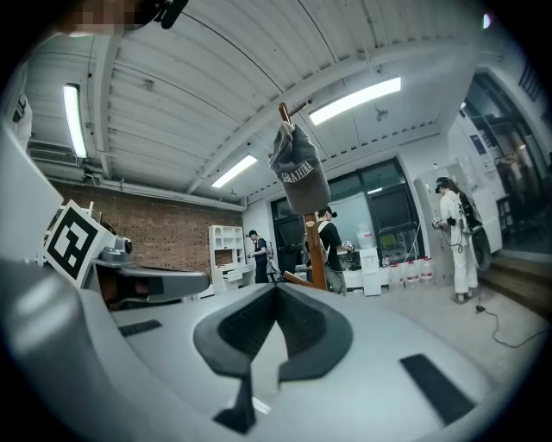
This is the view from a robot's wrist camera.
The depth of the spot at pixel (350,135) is 188 centimeters.
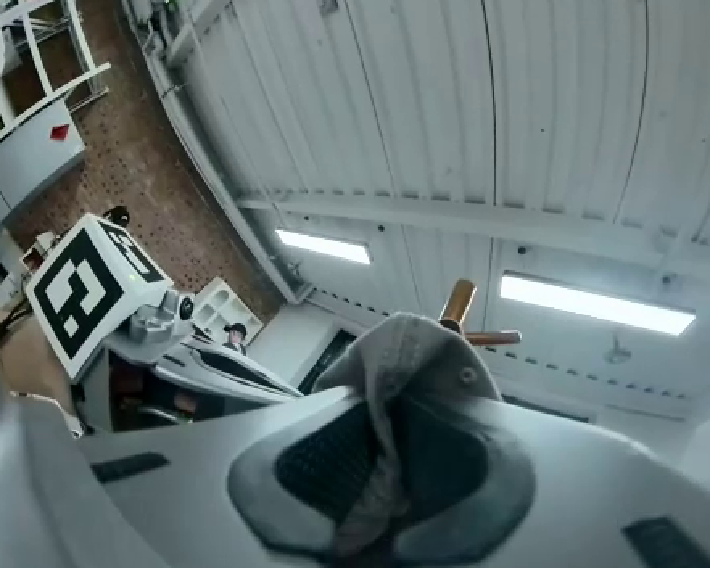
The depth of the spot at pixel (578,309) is 97 centimeters.
